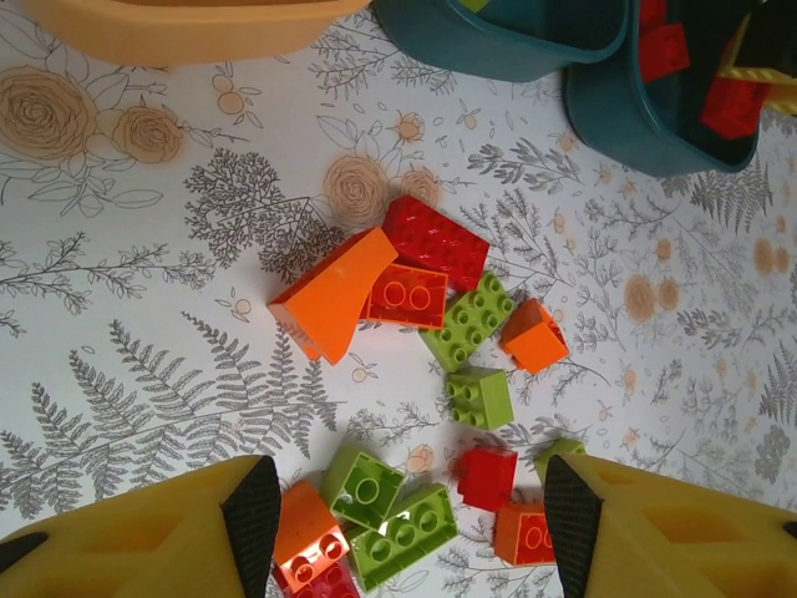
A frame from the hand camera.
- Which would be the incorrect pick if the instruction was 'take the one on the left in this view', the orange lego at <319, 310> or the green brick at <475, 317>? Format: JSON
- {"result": "the green brick"}
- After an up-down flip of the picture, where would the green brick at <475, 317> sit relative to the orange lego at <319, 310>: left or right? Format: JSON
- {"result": "right"}
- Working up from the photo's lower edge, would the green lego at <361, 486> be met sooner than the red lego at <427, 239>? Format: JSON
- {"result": "yes"}
